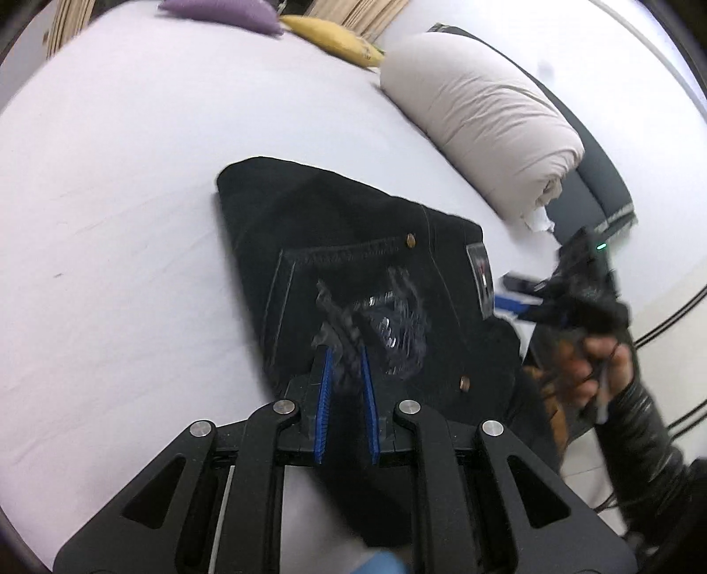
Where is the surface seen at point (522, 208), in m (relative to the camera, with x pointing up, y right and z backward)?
(0.213, 0.488, -0.619)

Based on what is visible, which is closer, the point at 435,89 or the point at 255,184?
the point at 255,184

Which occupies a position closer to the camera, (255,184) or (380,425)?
(380,425)

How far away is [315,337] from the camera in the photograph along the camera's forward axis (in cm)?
14.5

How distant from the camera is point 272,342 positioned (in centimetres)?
14.0

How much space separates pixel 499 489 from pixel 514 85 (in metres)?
0.830

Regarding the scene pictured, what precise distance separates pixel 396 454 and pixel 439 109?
78.2 cm

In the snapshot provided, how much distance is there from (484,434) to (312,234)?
143 millimetres

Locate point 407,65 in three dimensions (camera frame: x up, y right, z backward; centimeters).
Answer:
(65.5, 18.3, -59.9)

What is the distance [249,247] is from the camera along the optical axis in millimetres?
160

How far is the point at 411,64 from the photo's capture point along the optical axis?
59.0cm

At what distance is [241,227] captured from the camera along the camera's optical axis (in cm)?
16.7

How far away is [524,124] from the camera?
0.482 meters

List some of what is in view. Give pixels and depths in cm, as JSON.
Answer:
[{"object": "pants", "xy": [353, 274], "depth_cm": 16.8}]

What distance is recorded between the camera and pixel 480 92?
50.8cm

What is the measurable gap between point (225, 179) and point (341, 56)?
3.538 ft

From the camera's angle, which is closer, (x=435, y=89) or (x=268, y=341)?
(x=268, y=341)

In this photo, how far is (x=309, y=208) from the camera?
0.580 feet
